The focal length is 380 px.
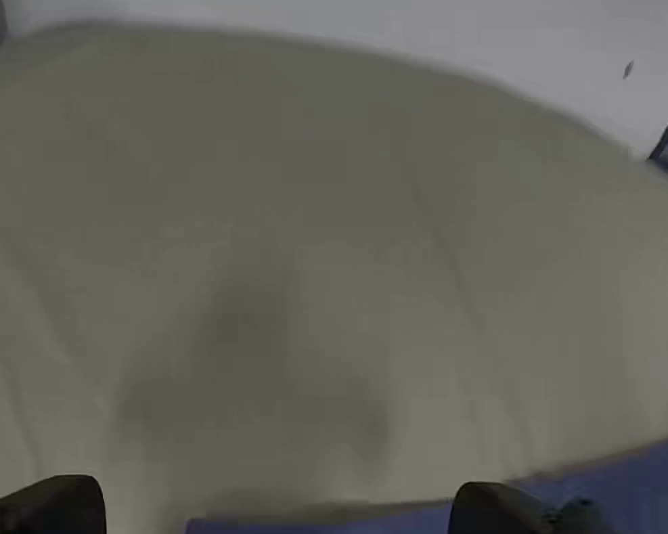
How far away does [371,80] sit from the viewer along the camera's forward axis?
521 millimetres

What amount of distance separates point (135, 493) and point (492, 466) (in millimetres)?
191

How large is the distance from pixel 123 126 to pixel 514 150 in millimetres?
458

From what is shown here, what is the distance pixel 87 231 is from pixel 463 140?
407 mm

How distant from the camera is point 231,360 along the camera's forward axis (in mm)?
199

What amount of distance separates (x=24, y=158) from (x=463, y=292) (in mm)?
412

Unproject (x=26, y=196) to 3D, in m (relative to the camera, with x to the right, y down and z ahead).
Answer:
(-0.256, -0.069, 0.252)

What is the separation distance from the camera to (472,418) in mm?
204

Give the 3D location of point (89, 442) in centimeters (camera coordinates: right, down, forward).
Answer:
(-12.2, 8.7, 15.2)

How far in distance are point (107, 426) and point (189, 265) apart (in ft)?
0.371

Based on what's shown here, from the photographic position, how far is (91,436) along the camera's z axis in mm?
154

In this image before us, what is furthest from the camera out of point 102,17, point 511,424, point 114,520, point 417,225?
point 102,17

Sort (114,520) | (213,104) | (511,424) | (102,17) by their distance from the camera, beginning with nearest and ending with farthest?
1. (114,520)
2. (511,424)
3. (213,104)
4. (102,17)

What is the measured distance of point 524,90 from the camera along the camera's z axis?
725 millimetres

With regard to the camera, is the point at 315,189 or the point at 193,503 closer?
the point at 193,503

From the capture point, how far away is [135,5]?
687 millimetres

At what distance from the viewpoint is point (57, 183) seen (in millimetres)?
267

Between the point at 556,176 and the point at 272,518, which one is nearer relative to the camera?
the point at 272,518

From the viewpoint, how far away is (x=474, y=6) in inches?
26.87

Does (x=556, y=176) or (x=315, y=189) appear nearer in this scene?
(x=315, y=189)

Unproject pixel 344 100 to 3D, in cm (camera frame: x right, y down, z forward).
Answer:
(1.6, -20.3, 44.5)

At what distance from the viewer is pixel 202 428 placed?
171 millimetres

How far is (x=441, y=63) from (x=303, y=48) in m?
0.289
